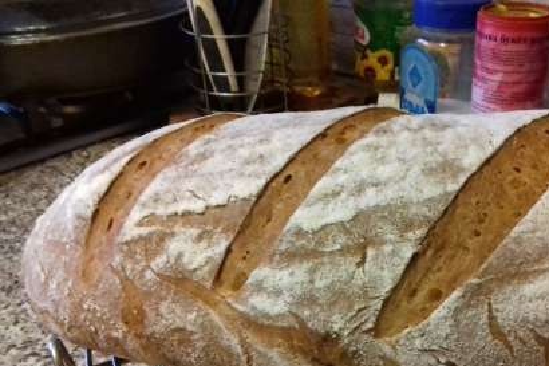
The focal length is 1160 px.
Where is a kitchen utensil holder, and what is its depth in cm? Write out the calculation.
Pixel: (241, 97)
Opposite edges: (189, 74), (288, 69)
Size in pixels = √((288 − 189)² + (74 − 69)²) = 99 px
Physical size ≈ 8.4 cm
Depth = focal length × physical size / size in pixels = 1160 × 8.4 / 99 = 98.4 cm
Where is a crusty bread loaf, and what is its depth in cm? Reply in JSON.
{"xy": [382, 252], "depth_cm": 62.9}
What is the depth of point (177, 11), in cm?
97.4
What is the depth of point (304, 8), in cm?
99.8
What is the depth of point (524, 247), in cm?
62.5
